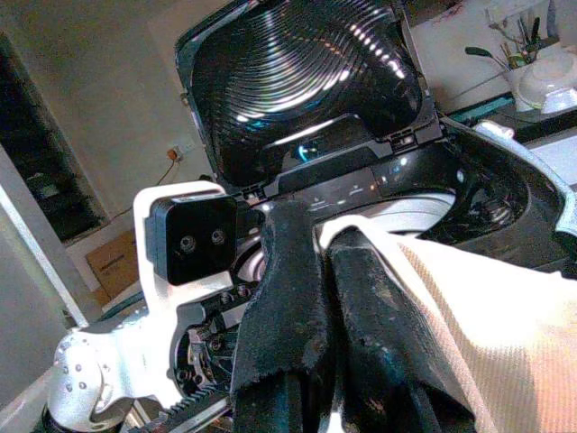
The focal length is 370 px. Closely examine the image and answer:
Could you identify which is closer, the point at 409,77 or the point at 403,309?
the point at 403,309

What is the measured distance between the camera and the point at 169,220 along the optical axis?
6.32 inches

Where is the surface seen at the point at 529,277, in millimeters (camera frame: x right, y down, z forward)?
(64, 18, 94)

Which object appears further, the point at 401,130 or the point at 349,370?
the point at 401,130

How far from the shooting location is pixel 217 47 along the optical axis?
75.0cm

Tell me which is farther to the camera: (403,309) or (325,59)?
(325,59)

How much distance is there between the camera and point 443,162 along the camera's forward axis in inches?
24.58

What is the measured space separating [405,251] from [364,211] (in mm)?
720

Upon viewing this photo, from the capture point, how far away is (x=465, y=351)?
0.082m

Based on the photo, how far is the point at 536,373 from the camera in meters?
0.081

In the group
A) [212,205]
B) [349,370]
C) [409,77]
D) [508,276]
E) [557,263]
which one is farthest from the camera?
[409,77]

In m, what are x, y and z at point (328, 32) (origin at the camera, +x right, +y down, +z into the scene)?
(0.080, -0.325, 0.672)

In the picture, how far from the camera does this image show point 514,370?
81mm

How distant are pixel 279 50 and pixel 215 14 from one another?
0.160 meters

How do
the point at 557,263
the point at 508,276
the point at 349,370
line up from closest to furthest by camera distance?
the point at 349,370 < the point at 508,276 < the point at 557,263

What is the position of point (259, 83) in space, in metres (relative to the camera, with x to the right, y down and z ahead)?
(-0.052, -0.253, 0.732)

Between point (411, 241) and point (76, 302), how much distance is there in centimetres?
58.1

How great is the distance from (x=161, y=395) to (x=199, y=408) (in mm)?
47

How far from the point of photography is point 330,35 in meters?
0.671

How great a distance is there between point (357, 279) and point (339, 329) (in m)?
0.010

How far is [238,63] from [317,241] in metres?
0.730

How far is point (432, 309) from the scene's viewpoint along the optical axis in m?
0.078

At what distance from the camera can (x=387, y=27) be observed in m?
0.639
